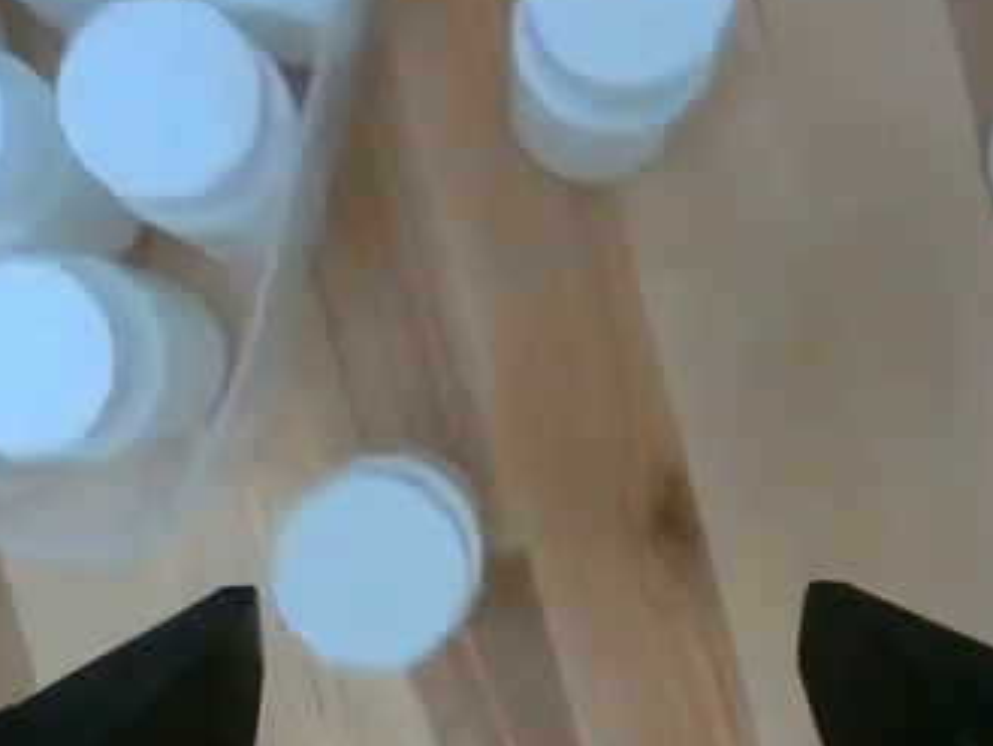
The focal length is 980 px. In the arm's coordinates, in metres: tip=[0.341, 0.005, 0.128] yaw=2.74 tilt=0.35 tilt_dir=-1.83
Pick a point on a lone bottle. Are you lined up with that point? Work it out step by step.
Lone bottle: pixel (378, 554)
Where the gripper would land: (526, 536)
Offset right in the image ≈ -0.028 m
Offset up in the image ≈ 0.002 m
Image right, in the arm's axes = (cos(yaw), sin(yaw)) = (cos(2.74), sin(2.74)) = (-0.920, 0.391)
Image up, in the arm's axes = (-sin(yaw), cos(yaw)) = (-0.391, -0.920)
Move = offset right * image right + offset up * image up = -0.028 * (-0.920, 0.391) + 0.002 * (-0.391, -0.920) = (0.025, -0.013) m
New position = tip + move = (0.341, 0.005) + (0.025, -0.013) = (0.366, -0.008) m
Length of the move = sqrt(0.025^2 + (-0.013)^2) = 0.028 m
Lined up (within 0.02 m)? 0.028 >= 0.02, so no
